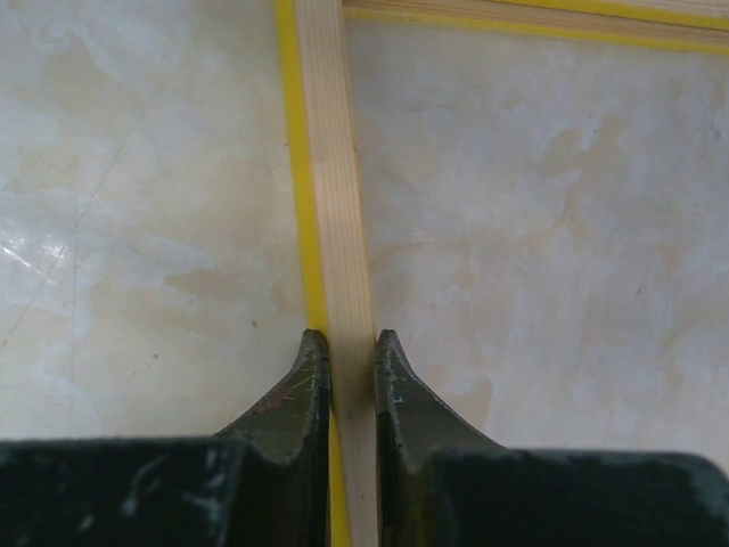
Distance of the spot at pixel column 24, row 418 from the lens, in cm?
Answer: about 13 cm
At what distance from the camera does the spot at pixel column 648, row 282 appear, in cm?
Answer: about 21 cm
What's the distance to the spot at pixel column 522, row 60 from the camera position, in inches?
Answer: about 7 in
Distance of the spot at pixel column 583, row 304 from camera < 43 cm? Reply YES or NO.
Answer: YES
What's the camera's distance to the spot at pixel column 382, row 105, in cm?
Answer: about 16 cm
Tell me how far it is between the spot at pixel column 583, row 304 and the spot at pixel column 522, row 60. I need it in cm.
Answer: about 10 cm
